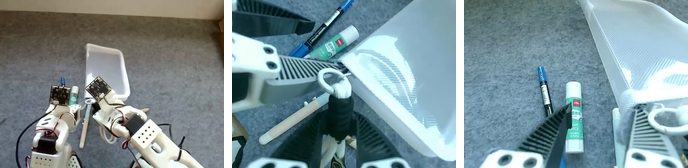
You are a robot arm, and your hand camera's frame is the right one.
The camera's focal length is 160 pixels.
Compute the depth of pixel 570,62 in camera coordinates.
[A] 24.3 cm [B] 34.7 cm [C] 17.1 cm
A
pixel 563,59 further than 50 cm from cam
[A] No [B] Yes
A
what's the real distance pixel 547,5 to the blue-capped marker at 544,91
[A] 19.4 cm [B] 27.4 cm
A
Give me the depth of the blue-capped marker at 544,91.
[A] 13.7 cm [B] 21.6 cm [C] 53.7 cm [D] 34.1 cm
B
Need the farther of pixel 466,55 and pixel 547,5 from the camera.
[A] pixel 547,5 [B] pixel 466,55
A
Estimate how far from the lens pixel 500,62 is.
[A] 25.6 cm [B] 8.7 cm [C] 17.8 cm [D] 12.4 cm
A
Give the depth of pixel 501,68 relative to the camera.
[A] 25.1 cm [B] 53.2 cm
A
